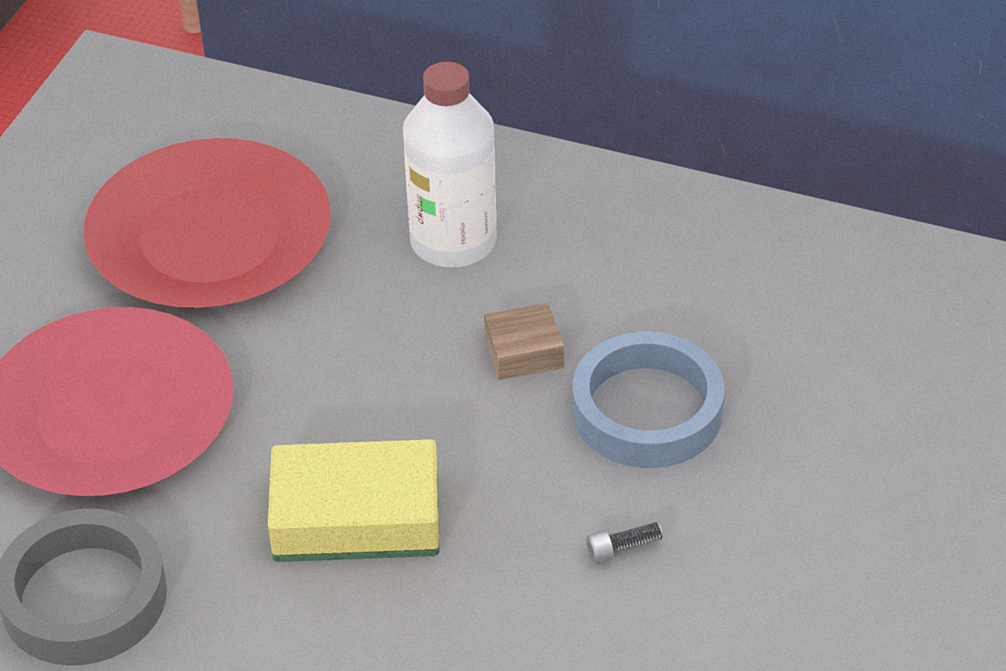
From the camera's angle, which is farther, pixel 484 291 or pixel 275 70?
pixel 275 70

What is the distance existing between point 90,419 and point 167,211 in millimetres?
199

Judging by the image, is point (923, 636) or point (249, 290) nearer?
point (923, 636)

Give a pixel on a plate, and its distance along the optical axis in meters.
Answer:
(207, 222), 1.561 meters

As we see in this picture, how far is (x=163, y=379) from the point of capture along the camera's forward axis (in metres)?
1.458

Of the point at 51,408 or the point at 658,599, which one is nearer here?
the point at 658,599

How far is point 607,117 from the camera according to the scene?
1.854 meters

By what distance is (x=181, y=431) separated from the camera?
1419 mm

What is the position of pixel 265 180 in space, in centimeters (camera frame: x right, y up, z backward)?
(-17.1, 11.1, -158.3)

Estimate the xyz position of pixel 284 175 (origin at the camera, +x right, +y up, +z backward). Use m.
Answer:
(-0.157, 0.115, -1.581)

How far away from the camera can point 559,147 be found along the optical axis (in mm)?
1617

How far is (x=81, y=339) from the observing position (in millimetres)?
1474

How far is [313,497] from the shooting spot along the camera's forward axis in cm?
134.4

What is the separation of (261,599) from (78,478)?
0.489 feet

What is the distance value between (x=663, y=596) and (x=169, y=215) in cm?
47.5

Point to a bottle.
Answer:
(450, 171)

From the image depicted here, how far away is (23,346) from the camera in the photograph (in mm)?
1465

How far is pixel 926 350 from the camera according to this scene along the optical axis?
1.470m

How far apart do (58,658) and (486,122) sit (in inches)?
17.73
